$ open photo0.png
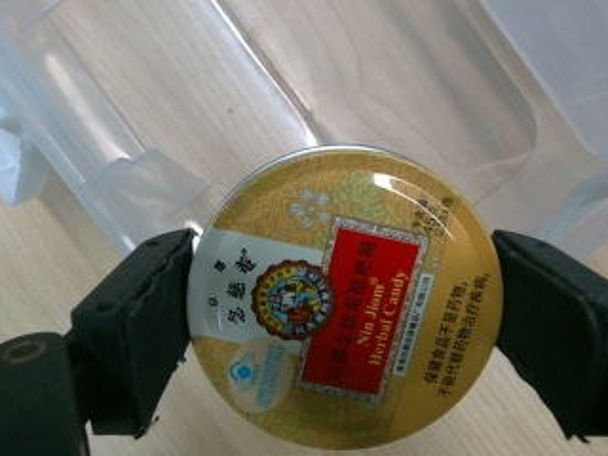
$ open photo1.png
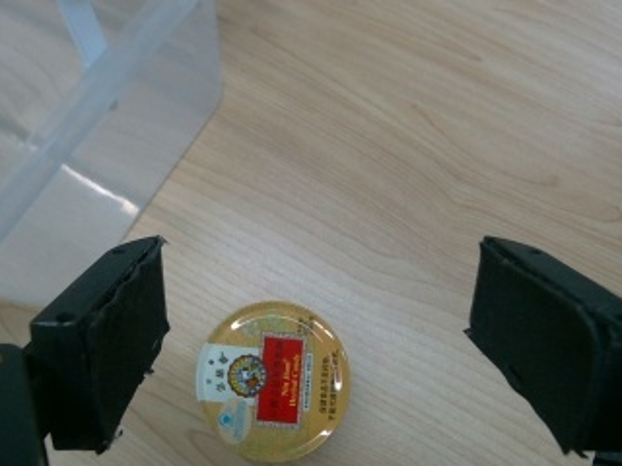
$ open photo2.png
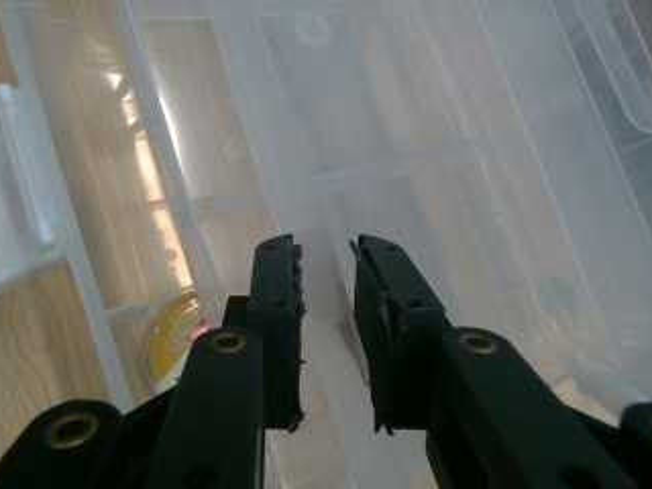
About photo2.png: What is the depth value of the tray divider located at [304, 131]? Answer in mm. ~172 mm.
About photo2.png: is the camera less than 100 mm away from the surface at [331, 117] No.
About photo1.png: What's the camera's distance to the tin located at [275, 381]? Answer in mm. ~186 mm.
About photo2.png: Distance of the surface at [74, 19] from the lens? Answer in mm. ~261 mm.
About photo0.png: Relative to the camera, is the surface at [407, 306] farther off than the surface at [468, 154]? No.
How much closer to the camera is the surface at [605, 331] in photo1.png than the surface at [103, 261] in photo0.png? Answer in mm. 143 mm.
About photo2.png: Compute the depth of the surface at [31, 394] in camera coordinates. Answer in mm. ~206 mm.
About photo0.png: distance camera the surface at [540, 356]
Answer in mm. ~78 mm.
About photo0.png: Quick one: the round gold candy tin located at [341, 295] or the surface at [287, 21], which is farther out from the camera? The surface at [287, 21].
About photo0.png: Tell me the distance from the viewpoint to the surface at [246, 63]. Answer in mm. ~212 mm.
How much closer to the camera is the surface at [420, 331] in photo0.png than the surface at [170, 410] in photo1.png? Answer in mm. 112 mm.
